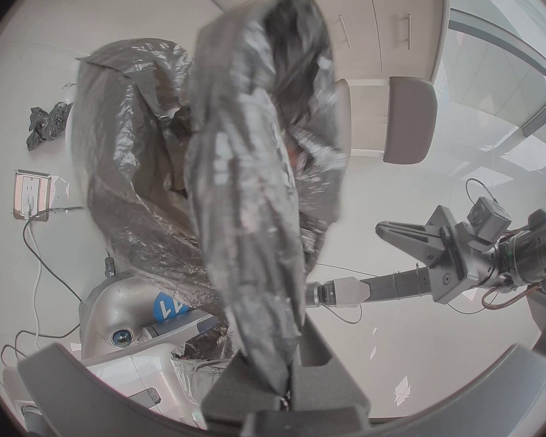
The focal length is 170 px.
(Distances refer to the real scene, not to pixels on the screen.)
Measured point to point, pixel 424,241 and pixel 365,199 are 109cm apart.
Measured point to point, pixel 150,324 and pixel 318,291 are 45cm apart.
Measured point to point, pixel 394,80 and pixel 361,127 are 67cm apart.
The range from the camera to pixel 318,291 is 47cm.
